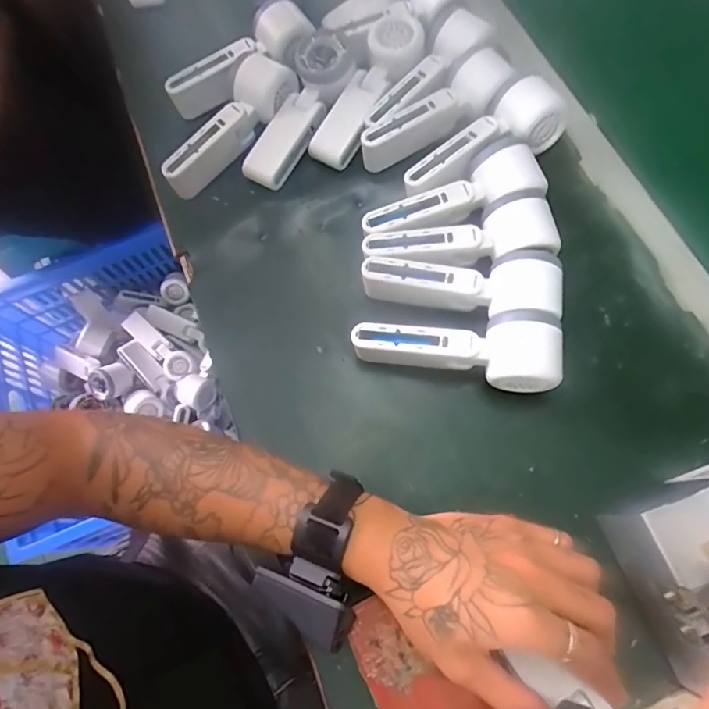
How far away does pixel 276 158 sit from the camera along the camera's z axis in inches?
18.21

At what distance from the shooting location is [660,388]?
15.88 inches

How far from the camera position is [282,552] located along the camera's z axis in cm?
33.0

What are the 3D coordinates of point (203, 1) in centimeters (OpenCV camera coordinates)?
(-20.9, -48.7, 66.9)

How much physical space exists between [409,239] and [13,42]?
13.88 inches

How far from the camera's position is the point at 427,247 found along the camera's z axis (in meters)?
0.413

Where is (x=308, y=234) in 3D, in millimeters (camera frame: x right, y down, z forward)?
(-45, -115, 464)

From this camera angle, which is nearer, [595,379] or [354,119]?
[595,379]

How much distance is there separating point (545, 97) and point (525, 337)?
0.220m

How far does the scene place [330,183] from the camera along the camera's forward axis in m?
0.490

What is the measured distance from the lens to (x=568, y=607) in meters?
0.281

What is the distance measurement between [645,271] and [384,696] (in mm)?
402

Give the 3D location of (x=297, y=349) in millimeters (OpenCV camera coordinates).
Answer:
(-61, -5, 522)

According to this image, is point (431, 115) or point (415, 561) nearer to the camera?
point (415, 561)

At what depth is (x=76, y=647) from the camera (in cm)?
28.1

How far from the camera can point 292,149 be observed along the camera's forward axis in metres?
0.464

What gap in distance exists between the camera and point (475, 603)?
276 millimetres

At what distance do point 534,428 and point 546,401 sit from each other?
25 mm

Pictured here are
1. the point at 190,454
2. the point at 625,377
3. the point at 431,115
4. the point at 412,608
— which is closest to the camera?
the point at 412,608

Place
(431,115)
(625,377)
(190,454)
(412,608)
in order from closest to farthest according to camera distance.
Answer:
(412,608)
(190,454)
(625,377)
(431,115)

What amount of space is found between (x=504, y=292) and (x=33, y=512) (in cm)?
38.0

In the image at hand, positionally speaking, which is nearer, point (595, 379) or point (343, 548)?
point (343, 548)

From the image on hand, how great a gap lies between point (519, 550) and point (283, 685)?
12.13 inches
